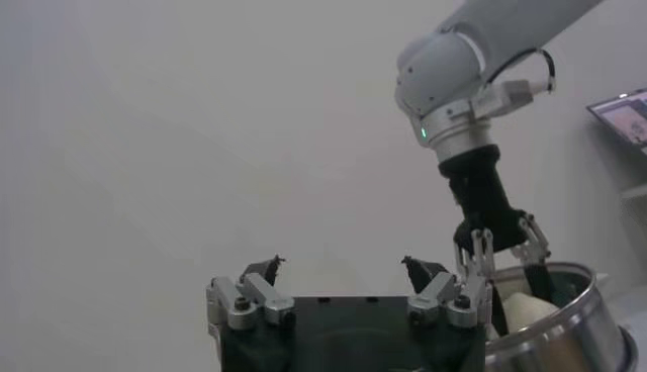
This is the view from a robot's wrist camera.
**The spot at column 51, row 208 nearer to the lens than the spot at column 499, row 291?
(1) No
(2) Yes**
(1) No

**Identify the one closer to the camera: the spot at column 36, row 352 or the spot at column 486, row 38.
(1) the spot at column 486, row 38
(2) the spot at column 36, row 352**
(1) the spot at column 486, row 38

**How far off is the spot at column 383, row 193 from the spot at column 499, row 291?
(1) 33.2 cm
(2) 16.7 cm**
(1) 33.2 cm

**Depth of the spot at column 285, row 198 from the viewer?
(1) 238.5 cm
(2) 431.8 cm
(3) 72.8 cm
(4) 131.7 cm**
(3) 72.8 cm

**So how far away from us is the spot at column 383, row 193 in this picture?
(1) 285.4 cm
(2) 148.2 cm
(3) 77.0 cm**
(3) 77.0 cm

